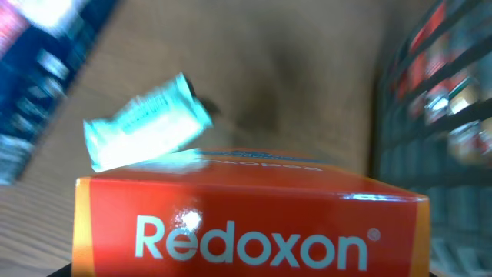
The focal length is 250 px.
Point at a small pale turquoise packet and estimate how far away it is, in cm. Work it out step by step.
Location: (146, 122)
Edges: (90, 156), (199, 101)
Size in the image = √((199 - 90)² + (156 - 101)²) = 122 px
Real size ≈ 12.3 cm
Distance from the camera = focal length × real size / size in the image = 250 × 12.3 / 122 = 25.2 cm
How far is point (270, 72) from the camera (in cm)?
29.9
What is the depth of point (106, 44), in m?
0.298
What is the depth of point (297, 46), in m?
0.308
